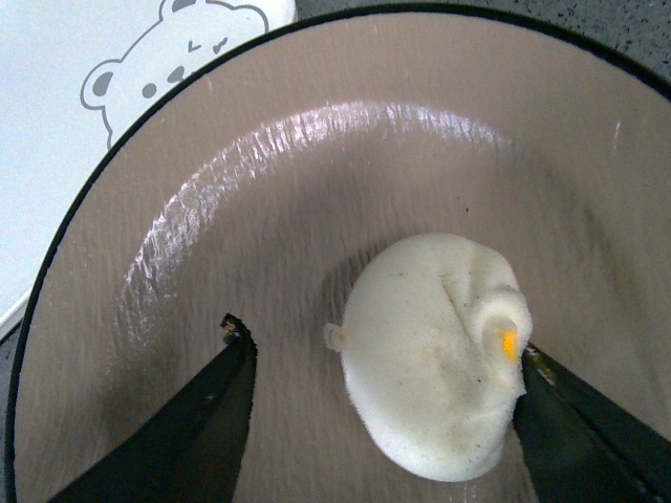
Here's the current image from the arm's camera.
To fit around the bun, the fingers should spread 4 centimeters.
The plate sits 15 centimeters from the camera.
